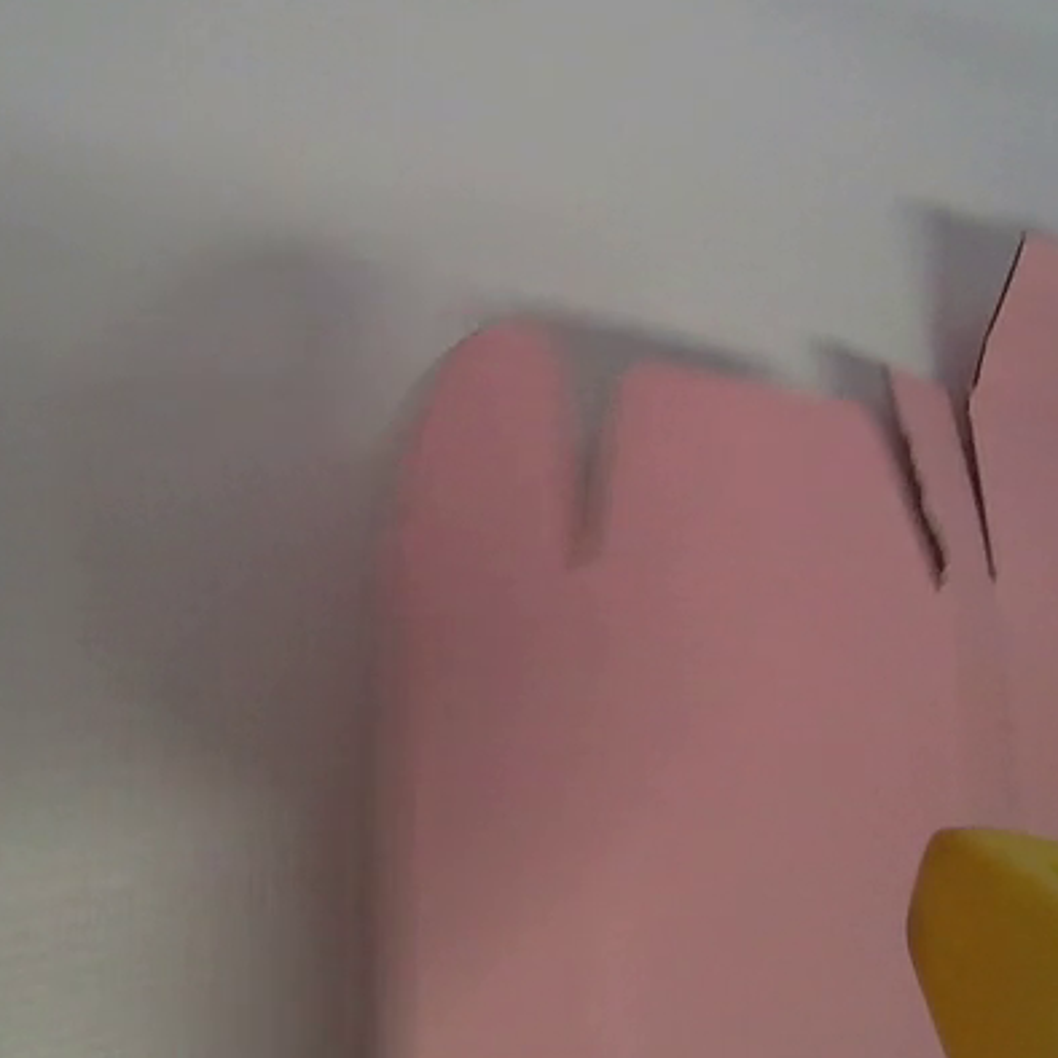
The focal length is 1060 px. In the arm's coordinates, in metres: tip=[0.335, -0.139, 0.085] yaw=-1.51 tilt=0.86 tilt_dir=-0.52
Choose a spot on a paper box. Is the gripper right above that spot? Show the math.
Paper box: pixel (715, 729)
Spot straight below the gripper: (134, 817)
Offset right in the image ≈ 0.116 m
Offset up in the image ≈ 0.013 m
Image right, in the arm's axes = (cos(yaw), sin(yaw)) = (cos(-1.51), sin(-1.51)) = (0.061, -0.998)
Image up, in the arm's axes = (-sin(yaw), cos(yaw)) = (0.998, 0.061)
Move = offset right × image right + offset up × image up = 0.116 × (0.061, -0.998) + 0.013 × (0.998, 0.061) = (0.020, -0.115) m
Target = tip + move = (0.335, -0.139) + (0.020, -0.115) = (0.355, -0.254) m
Length of the move = √(0.020² + (-0.115)²) = 0.117 m
Lined up (within 0.02 m)? 0.117 ≥ 0.02, so no
